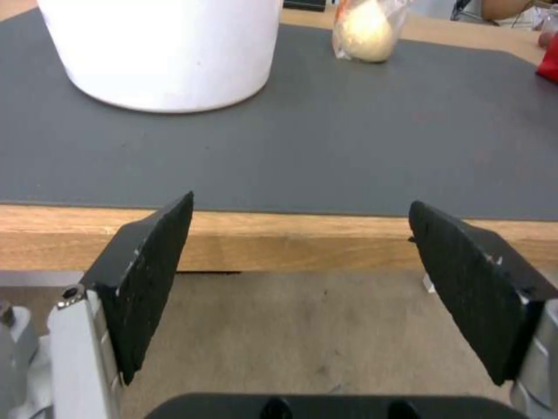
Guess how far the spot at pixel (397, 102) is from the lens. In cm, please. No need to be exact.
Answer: 29 cm
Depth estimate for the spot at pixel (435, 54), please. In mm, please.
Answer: 456 mm
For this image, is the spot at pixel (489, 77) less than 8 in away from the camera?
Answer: no
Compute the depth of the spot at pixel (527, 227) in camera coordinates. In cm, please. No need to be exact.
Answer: 19 cm
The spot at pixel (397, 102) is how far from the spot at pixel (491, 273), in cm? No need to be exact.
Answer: 24 cm
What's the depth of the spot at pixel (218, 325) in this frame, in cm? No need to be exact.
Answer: 99 cm
